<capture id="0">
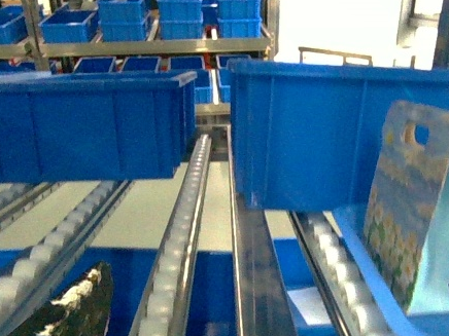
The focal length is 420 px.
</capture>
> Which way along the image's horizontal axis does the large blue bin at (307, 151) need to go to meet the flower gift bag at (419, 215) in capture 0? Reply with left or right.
Right.
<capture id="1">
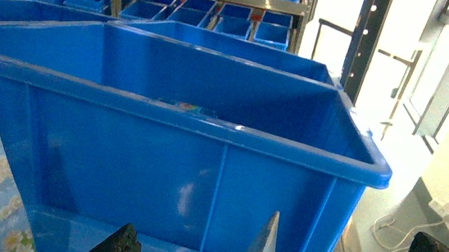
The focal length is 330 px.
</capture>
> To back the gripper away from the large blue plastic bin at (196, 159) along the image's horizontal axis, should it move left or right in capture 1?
Right.
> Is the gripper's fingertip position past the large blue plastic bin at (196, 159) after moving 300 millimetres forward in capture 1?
Yes.
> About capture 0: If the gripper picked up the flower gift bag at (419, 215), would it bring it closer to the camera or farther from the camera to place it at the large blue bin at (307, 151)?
Farther.
